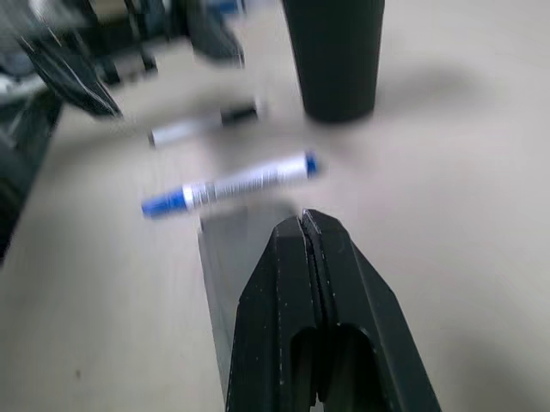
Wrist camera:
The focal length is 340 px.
Please identify which of the point at (374,92) and the black-capped white marker at (204,124) is nearest the camera.
1) the black-capped white marker at (204,124) 2) the point at (374,92)
=> 2) the point at (374,92)
So is the point at (202,143) further from the camera than 20 inches, would you say?
1) No 2) Yes
=> 1) No
Am I right that the point at (304,63) is closer to the camera than the point at (341,294), or not?
1) No 2) Yes
=> 1) No
Checking: how far is the point at (202,243) from my camera right now?
1) 7 inches 2) 21 inches 3) 13 inches 4) 36 inches
=> 1) 7 inches
